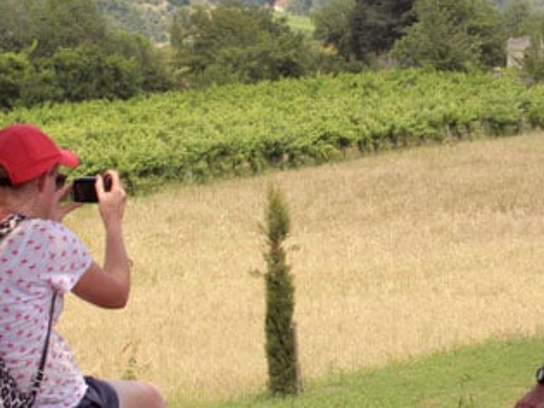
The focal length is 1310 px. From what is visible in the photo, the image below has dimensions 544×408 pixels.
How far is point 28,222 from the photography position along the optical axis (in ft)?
14.3

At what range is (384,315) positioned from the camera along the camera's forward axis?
17428mm

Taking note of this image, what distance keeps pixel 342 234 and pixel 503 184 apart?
715 cm

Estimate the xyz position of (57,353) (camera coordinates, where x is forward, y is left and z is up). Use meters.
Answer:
(4.46, 0.69, -0.49)

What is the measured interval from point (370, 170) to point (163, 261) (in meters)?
12.8

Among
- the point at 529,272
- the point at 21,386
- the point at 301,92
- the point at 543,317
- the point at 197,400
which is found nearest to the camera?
the point at 21,386

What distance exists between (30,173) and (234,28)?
76046 millimetres

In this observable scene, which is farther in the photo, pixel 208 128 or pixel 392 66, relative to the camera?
pixel 392 66

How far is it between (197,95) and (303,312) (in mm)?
33078

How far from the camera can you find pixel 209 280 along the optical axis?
2204cm

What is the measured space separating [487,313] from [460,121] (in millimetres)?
26523

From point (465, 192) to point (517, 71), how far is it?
1449 inches

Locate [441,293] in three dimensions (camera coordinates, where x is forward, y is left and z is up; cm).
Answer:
(1902, -246, -130)

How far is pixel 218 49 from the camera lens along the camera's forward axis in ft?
254

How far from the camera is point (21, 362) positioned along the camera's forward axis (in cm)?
434

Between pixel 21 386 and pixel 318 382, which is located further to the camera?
pixel 318 382

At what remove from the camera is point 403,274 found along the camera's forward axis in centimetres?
2132

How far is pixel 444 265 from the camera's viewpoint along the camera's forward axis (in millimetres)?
21978

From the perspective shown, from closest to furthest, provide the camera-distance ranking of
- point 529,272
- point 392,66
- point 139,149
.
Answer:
point 529,272 → point 139,149 → point 392,66

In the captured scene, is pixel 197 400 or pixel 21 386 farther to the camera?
pixel 197 400

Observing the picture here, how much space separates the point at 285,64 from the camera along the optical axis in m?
72.6

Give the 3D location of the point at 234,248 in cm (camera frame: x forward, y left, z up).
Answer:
(2576, 71, -85)

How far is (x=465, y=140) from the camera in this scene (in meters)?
42.3
